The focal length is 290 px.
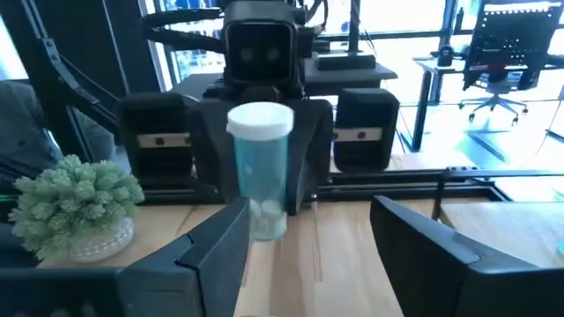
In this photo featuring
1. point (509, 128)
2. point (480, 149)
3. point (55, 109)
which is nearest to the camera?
point (55, 109)

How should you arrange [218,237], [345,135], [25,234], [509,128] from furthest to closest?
[509,128] > [25,234] > [345,135] > [218,237]

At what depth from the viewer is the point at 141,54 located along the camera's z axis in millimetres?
2646

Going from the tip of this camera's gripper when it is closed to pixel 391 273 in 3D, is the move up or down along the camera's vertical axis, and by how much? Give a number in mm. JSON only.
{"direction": "down", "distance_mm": 17}

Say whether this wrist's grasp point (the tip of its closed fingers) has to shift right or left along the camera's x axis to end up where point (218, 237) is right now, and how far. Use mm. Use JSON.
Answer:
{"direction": "left", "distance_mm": 28}

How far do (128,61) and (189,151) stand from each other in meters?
2.89

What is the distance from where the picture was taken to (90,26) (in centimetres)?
232.7

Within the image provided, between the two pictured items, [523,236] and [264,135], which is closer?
[264,135]

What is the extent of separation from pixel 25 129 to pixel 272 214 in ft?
3.75

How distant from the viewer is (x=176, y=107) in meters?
0.19

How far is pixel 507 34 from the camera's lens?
1.82 meters

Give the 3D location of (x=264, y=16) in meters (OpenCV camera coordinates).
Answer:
(-0.016, -0.096, 0.192)

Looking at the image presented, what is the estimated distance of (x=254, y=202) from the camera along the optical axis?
0.13m

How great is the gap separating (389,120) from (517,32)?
2280mm

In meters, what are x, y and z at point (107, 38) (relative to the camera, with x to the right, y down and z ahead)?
(-1.514, -1.014, 2.376)

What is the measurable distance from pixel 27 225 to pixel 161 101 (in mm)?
311

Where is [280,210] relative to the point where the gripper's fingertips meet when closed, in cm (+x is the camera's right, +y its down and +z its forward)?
(-1.4, 0.6, 2.7)

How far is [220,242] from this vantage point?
0.230 feet

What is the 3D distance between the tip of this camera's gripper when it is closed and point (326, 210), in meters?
0.40

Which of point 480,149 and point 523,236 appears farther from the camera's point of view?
point 480,149

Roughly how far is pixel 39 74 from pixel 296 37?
1.479ft

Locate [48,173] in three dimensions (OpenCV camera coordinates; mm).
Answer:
(-319, 19, 375)

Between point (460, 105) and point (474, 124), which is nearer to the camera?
point (474, 124)

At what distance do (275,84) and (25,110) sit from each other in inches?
42.74

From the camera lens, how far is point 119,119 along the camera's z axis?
18.4cm

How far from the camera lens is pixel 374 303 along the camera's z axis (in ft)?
1.11

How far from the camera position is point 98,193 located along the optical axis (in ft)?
1.24
